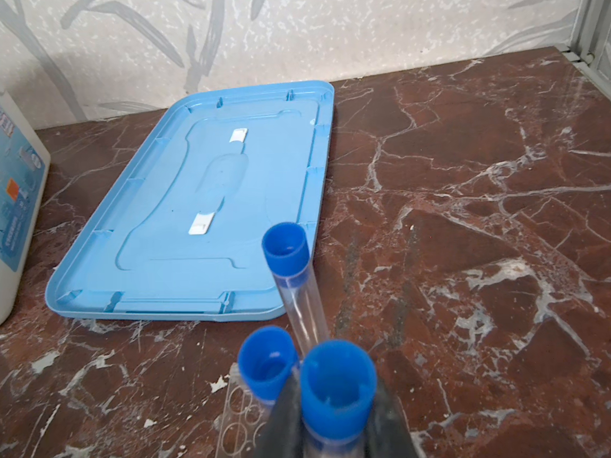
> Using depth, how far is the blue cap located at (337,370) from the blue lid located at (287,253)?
~5.2cm
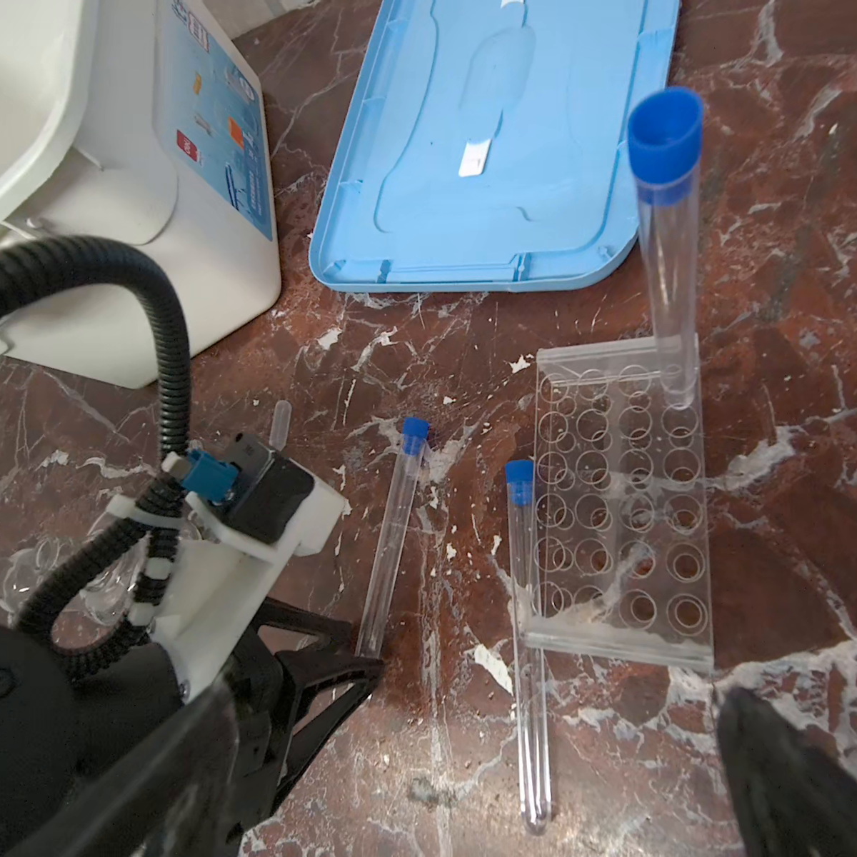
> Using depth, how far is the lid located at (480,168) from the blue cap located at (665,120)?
~25.4cm
